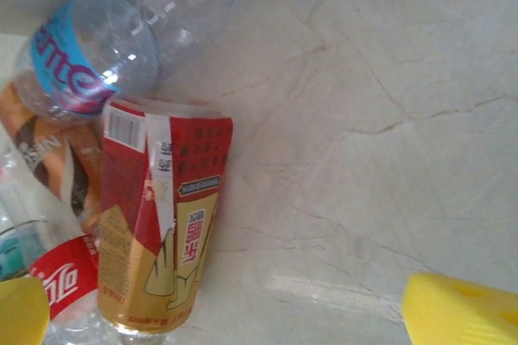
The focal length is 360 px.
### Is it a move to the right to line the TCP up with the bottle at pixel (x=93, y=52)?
No

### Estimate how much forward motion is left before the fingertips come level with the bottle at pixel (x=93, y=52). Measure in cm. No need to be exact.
About 15 cm

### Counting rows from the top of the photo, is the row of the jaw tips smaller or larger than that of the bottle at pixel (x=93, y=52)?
Larger

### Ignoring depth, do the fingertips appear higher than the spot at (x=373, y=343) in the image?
Yes

